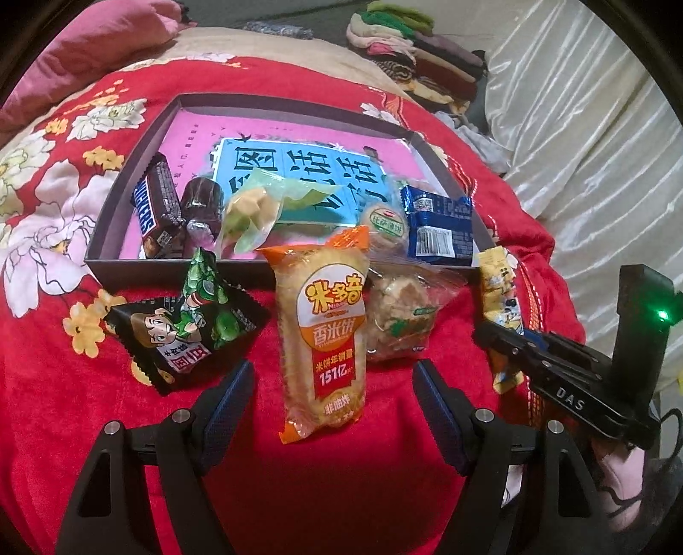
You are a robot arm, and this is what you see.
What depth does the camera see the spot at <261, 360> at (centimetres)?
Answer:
12.7 cm
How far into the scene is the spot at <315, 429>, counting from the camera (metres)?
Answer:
0.107 m
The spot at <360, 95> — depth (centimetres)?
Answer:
41.5 cm
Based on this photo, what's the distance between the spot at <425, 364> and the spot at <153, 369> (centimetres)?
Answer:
12.3 cm
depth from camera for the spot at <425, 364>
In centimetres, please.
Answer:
10.6 cm
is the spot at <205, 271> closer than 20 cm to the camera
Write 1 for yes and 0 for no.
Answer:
1
